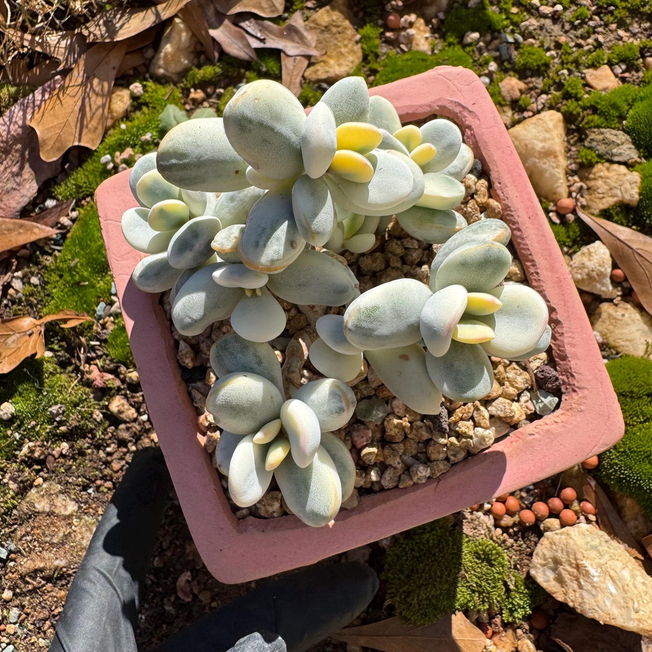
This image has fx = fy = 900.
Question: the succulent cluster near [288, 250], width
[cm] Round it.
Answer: 9cm

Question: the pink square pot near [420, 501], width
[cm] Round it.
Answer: 13cm

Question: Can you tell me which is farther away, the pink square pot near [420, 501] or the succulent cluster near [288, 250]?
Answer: The pink square pot

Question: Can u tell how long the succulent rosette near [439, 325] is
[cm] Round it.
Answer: 6cm

